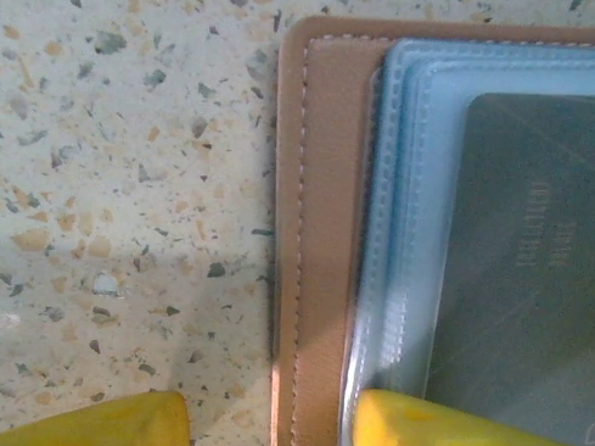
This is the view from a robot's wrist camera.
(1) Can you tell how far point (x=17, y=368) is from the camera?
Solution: about 7.7cm
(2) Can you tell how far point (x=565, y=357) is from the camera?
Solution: about 8.9cm
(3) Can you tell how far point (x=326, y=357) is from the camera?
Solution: about 8.7cm
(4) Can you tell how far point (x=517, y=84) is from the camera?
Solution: about 7.4cm
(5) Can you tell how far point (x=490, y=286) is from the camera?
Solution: about 8.2cm
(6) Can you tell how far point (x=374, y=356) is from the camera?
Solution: about 8.4cm
